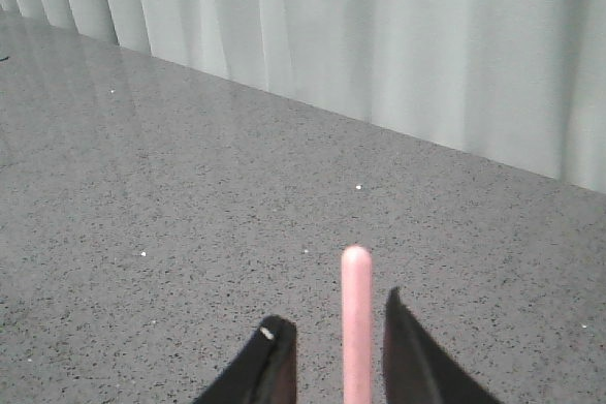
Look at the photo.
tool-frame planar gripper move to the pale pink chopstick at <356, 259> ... 0.5 centimeters to the right and 0.9 centimeters up
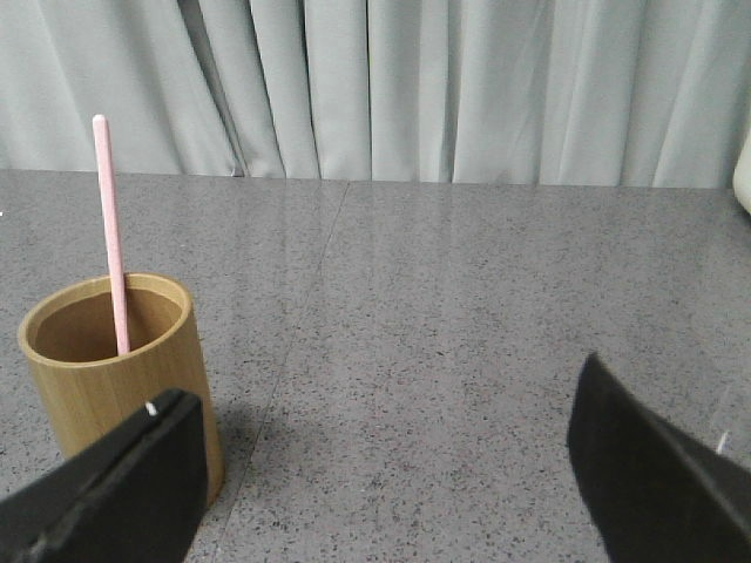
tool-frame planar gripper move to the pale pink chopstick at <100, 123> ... 15.4 centimeters to the left and 3.3 centimeters up
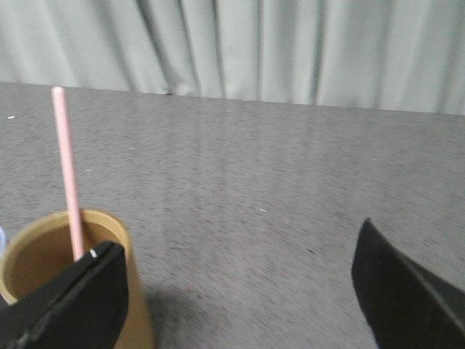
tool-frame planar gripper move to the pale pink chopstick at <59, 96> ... 12.3 centimeters to the left and 2.8 centimeters up
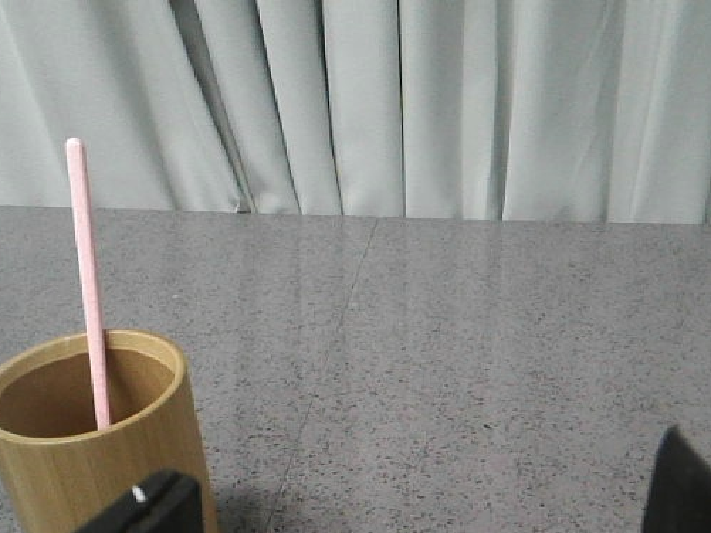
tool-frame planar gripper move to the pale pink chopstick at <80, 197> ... 15.2 centimeters to the left and 1.3 centimeters up
